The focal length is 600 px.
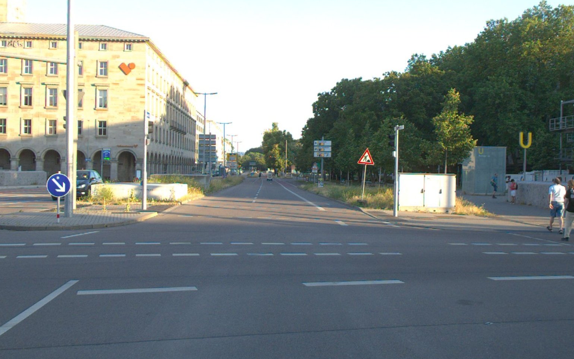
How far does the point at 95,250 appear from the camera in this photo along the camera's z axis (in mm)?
12488

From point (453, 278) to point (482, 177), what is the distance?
46694 mm

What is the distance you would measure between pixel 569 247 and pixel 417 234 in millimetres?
4295

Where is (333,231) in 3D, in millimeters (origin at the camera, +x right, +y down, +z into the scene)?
(1415, 1507, 18369)

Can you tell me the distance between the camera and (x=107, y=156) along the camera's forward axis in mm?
76286

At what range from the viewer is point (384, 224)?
22.4 meters

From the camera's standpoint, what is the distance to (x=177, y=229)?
17.4 meters

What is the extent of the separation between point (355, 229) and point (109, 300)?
12638mm

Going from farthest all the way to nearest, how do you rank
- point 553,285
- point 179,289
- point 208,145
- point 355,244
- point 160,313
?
point 208,145
point 355,244
point 553,285
point 179,289
point 160,313

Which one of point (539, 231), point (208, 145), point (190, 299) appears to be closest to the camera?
point (190, 299)

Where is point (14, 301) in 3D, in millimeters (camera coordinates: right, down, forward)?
(-3408, 1451, 7546)

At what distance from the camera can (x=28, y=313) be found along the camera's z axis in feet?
22.5

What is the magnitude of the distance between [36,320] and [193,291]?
2.21m

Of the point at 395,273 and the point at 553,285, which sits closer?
the point at 553,285

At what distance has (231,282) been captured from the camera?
8890mm

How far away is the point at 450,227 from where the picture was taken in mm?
21248

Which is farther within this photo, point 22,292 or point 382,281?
point 382,281

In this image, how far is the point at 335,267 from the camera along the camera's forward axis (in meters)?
10.5

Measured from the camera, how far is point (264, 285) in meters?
8.75

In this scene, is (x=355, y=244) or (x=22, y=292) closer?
(x=22, y=292)

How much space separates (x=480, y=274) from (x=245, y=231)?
871 centimetres

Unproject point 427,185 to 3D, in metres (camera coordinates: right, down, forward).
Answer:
(6.66, 0.28, 28.39)

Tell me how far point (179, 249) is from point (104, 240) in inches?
96.7
